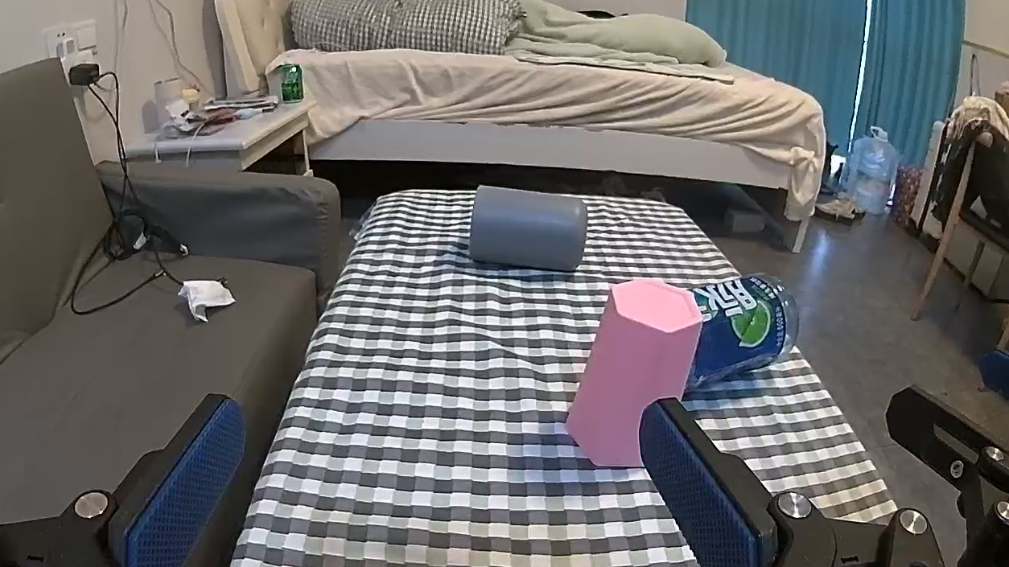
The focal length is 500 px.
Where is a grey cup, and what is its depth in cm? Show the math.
Location: (528, 228)
Opposite edges: (470, 224), (585, 237)
Size in pixels = sqrt((585 - 470)^2 + (237 - 224)^2) = 116 px
Real size: about 10.4 cm
Distance from the camera = focal length * real size / size in pixels = 500 * 10.4 / 116 = 44.8 cm
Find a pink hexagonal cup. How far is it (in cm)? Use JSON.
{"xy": [628, 371], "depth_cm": 23.6}
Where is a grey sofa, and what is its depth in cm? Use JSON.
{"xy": [17, 338], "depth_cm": 61.5}
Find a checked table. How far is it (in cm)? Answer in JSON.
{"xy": [459, 515], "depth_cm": 23.2}
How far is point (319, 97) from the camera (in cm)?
153.4
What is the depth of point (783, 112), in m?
1.340
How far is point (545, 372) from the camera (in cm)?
33.4
